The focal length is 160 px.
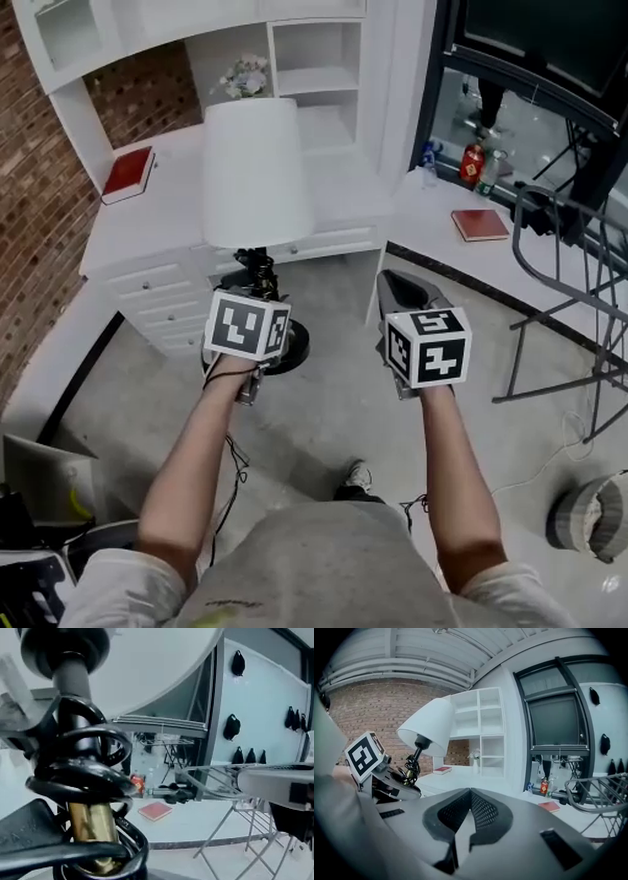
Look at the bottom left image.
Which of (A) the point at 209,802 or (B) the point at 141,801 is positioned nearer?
(B) the point at 141,801

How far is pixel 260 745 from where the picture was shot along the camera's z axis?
1.784 metres

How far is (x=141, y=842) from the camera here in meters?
0.078

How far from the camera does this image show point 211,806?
1.564m

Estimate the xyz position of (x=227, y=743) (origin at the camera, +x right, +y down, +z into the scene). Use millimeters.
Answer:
(735, -122, 1668)

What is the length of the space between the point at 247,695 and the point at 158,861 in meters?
1.822

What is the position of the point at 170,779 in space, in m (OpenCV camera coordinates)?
(0.150, 0.266, 1.712)

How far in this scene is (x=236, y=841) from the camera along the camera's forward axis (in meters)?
1.529

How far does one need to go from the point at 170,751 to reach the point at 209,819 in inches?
29.06

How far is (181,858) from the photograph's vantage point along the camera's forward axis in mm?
1227

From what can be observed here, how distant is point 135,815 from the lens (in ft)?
3.879

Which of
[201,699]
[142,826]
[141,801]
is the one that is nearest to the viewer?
[142,826]

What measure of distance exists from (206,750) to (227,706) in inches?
19.88

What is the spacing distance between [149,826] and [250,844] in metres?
1.275

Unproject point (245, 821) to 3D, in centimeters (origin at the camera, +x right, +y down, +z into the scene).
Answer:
(99.5, 68.0, 157.6)

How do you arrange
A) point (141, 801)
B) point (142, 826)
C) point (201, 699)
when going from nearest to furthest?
point (142, 826) < point (141, 801) < point (201, 699)

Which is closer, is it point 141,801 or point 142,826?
point 142,826

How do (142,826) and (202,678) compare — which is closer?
(142,826)

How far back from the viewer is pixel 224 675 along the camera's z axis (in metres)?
1.518

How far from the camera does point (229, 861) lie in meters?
1.276

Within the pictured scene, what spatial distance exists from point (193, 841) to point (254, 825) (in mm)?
788

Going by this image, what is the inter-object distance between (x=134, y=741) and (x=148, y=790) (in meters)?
0.476

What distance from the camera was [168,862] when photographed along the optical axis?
115.8 centimetres
